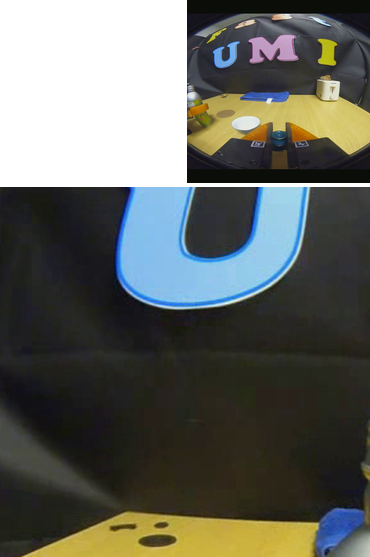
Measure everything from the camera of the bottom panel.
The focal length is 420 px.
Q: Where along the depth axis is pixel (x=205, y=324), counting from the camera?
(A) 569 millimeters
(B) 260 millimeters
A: A
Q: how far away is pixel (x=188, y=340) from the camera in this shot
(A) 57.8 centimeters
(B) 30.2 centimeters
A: A
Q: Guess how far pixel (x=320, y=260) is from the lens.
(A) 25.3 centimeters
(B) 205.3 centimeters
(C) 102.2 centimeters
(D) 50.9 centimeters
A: D
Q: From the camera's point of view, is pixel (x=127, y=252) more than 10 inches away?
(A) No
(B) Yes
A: B
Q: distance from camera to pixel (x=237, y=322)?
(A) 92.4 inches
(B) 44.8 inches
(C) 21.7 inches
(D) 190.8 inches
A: C
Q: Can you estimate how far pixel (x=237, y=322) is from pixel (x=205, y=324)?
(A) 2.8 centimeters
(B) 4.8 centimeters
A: B
